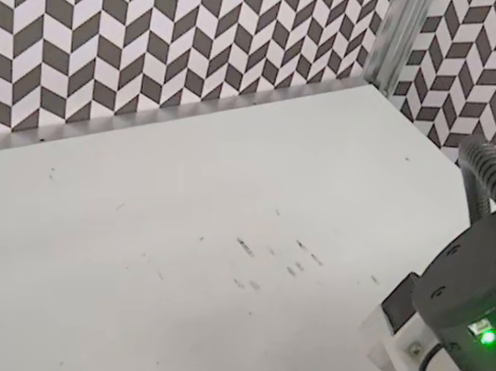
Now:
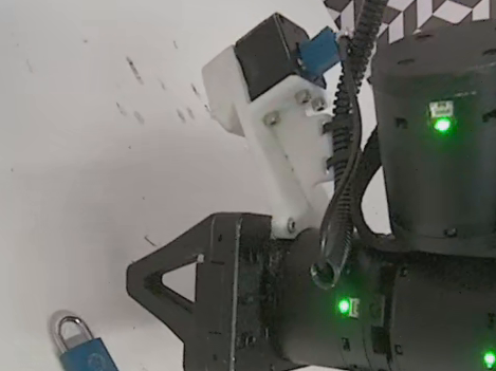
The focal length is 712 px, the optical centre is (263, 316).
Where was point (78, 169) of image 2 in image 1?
[209, 345]
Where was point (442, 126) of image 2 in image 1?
moved
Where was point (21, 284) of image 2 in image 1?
out of view
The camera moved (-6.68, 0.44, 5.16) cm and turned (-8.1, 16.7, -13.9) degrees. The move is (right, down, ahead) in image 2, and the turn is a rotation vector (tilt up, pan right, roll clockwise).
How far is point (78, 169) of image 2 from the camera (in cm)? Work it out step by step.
In image 1: (209, 345)
Lens distortion: small, but non-square pixels can throw off triangulation
Depth ≈ 41.9 cm
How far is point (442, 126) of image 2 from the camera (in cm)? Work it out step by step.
In image 1: it moved, so can't triangulate
Depth ≈ 22.0 cm
